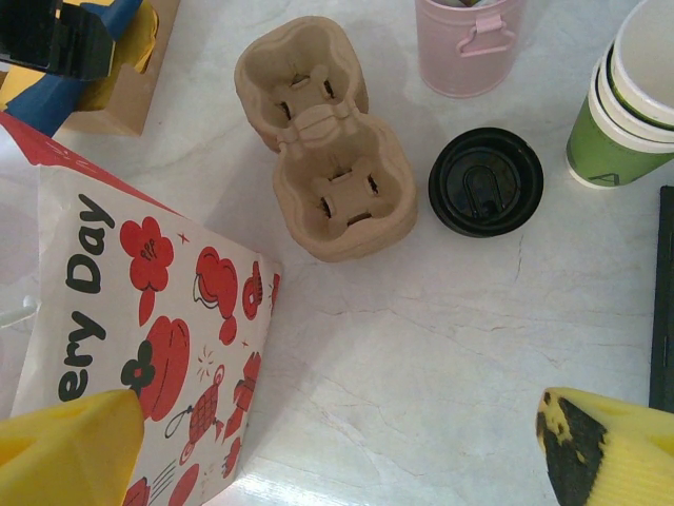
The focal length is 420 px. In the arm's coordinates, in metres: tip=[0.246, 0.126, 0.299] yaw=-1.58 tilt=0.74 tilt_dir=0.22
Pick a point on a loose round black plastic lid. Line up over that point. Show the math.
Loose round black plastic lid: at (484, 181)
Where the gripper would land: (405, 376)
Gap right in the image ≈ 0.078 m
Gap up in the image ≈ 0.163 m
Image right, in the arm's axes = (cos(yaw), sin(yaw)) = (cos(-1.58), sin(-1.58)) = (-0.009, -1.000)
Image up, in the arm's axes = (-sin(yaw), cos(yaw)) = (1.000, -0.009)
Move = gap right × image right + gap up × image up = 0.078 × (-0.009, -1.000) + 0.163 × (1.000, -0.009) = (0.162, -0.079) m
Target = tip + move = (0.246, 0.126) + (0.162, -0.079) = (0.408, 0.047) m
Length of the move = √(0.162² + (-0.079)²) = 0.180 m
Already lined up (within 0.02 m)? 0.180 ≥ 0.02, so no
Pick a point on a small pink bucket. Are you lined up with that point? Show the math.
Small pink bucket: at (469, 42)
Where the gripper would land: (405, 376)
Gap right in the image ≈ 0.069 m
Gap up in the image ≈ 0.259 m
Image right, in the arm's axes = (cos(yaw), sin(yaw)) = (cos(-1.58), sin(-1.58)) = (-0.009, -1.000)
Image up, in the arm's axes = (-sin(yaw), cos(yaw)) = (1.000, -0.009)
Move = gap right × image right + gap up × image up = 0.069 × (-0.009, -1.000) + 0.259 × (1.000, -0.009) = (0.258, -0.071) m
Target = tip + move = (0.246, 0.126) + (0.258, -0.071) = (0.504, 0.055) m
Length of the move = √(0.258² + (-0.071)²) = 0.268 m
Lined up (within 0.02 m)? 0.268 ≥ 0.02, so no
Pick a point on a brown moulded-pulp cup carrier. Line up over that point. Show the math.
Brown moulded-pulp cup carrier: at (321, 137)
Where the gripper would land: (405, 376)
Gap right in the image ≈ -0.054 m
Gap up in the image ≈ 0.191 m
Image right, in the arm's axes = (cos(yaw), sin(yaw)) = (cos(-1.58), sin(-1.58)) = (-0.009, -1.000)
Image up, in the arm's axes = (-sin(yaw), cos(yaw)) = (1.000, -0.009)
Move = gap right × image right + gap up × image up = -0.054 × (-0.009, -1.000) + 0.191 × (1.000, -0.009) = (0.191, 0.052) m
Target = tip + move = (0.246, 0.126) + (0.191, 0.052) = (0.437, 0.178) m
Length of the move = √(0.191² + 0.052²) = 0.198 m
Already lined up (within 0.02 m)? 0.198 ≥ 0.02, so no
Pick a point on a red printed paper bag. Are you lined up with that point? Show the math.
Red printed paper bag: at (158, 306)
Where the gripper would land: (405, 376)
Gap right in the image ≈ -0.116 m
Gap up in the image ≈ 0.041 m
Image right, in the arm's axes = (cos(yaw), sin(yaw)) = (cos(-1.58), sin(-1.58)) = (-0.009, -1.000)
Image up, in the arm's axes = (-sin(yaw), cos(yaw)) = (1.000, -0.009)
Move = gap right × image right + gap up × image up = -0.116 × (-0.009, -1.000) + 0.041 × (1.000, -0.009) = (0.042, 0.116) m
Target = tip + move = (0.246, 0.126) + (0.042, 0.116) = (0.288, 0.242) m
Length of the move = √(0.042² + 0.116²) = 0.123 m
Lined up (within 0.02 m)? 0.123 ≥ 0.02, so no
